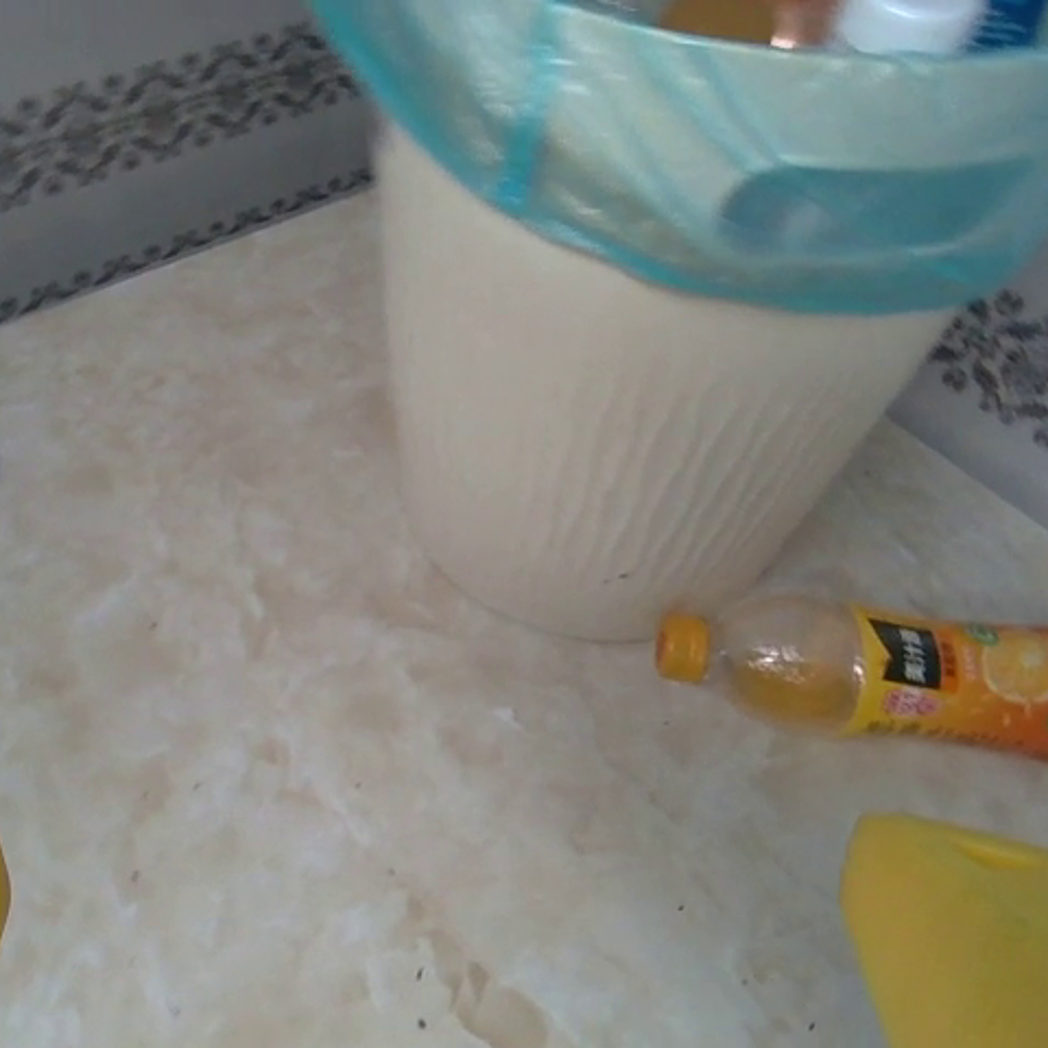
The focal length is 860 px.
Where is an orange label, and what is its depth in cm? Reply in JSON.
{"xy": [1035, 693], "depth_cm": 37.1}
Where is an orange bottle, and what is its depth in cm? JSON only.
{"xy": [811, 664], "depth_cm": 38.3}
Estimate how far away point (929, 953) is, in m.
0.080
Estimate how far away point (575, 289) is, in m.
0.267
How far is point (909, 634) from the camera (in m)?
0.382
